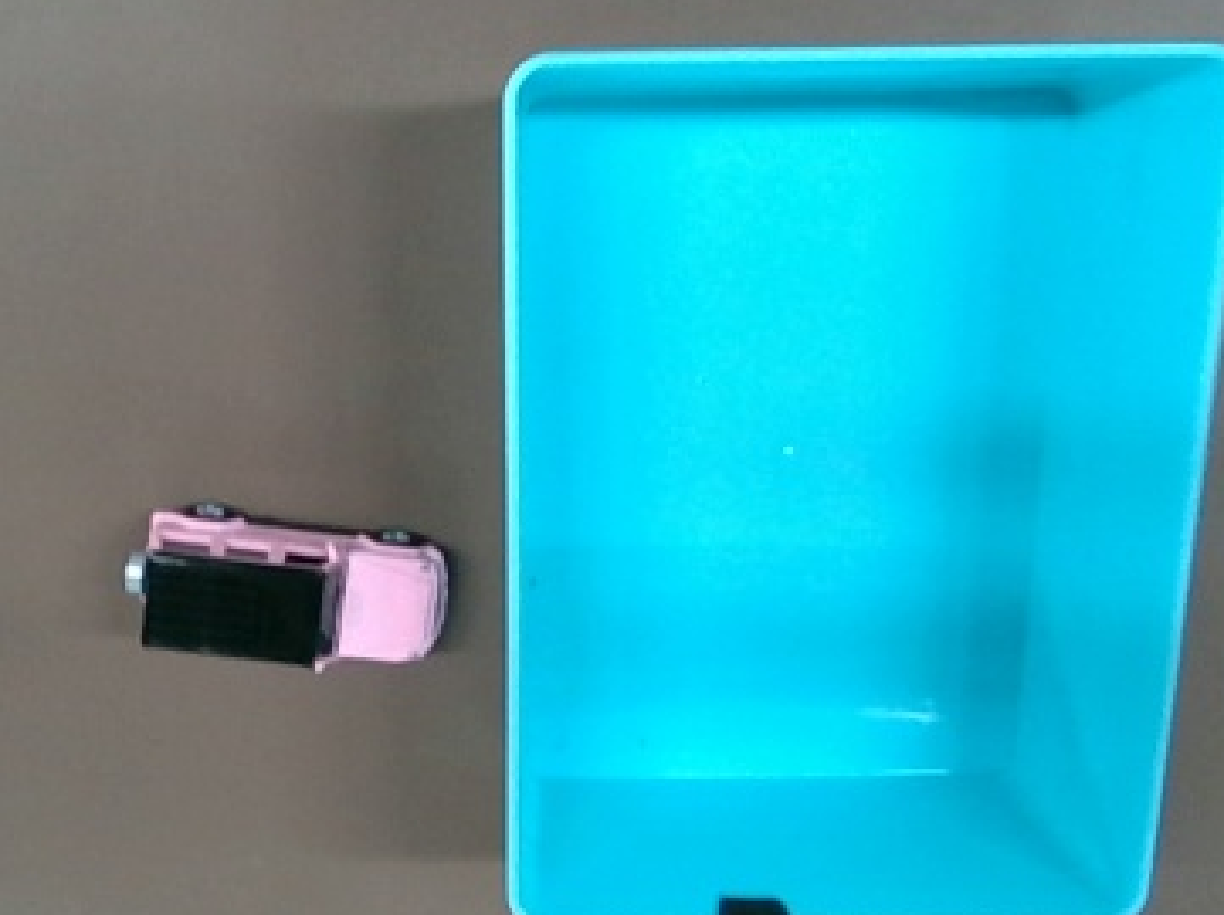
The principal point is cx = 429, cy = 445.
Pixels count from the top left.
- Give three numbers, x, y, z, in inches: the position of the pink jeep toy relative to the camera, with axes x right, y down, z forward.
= (-3.2, 2.2, 20.7)
